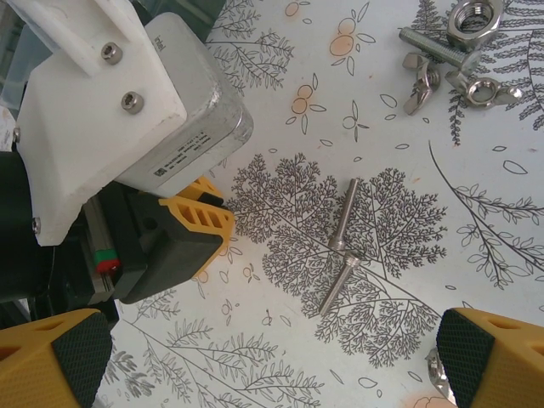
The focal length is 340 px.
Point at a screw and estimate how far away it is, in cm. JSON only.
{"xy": [467, 63], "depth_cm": 13.4}
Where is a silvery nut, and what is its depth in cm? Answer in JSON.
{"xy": [463, 40], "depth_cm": 13.4}
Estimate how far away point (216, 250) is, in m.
0.164
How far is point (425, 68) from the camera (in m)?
0.143
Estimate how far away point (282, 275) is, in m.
0.183
